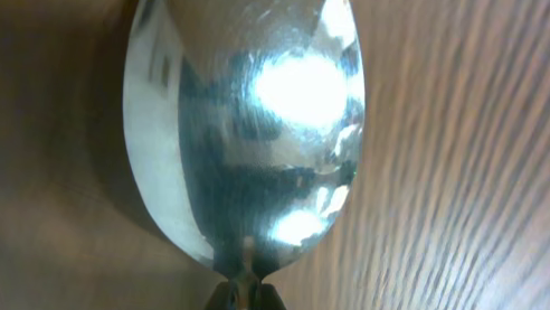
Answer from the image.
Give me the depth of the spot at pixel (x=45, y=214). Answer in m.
Depth: 0.086 m.
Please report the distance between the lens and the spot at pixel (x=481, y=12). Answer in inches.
2.9 in from the camera.
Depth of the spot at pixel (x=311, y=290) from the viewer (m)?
Close to 0.107 m.
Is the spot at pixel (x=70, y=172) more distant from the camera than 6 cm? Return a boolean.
True
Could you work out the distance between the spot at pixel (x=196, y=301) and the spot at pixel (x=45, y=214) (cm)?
The distance is about 4.9 cm.
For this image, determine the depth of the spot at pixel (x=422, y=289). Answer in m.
The depth is 0.111 m.
